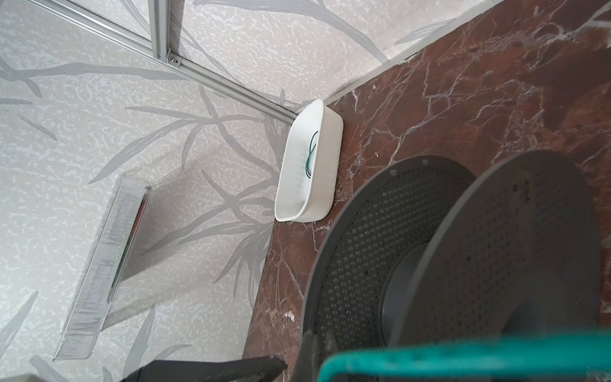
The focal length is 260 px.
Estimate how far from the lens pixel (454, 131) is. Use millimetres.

317

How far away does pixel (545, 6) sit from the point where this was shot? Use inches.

10.3

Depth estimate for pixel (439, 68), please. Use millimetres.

366

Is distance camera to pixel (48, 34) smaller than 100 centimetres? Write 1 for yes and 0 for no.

1

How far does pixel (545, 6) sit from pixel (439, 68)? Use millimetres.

120

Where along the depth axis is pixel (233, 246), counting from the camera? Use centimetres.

78.0

